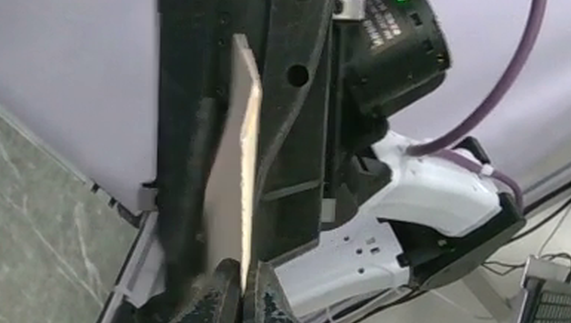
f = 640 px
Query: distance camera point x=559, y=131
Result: About 33.7 inches.
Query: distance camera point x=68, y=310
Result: About 26.5 inches.
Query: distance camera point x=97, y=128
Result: About 33.3 inches.
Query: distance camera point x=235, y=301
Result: About 4.4 inches.
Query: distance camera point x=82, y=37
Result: About 30.9 inches.
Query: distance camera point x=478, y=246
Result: About 22.1 inches.
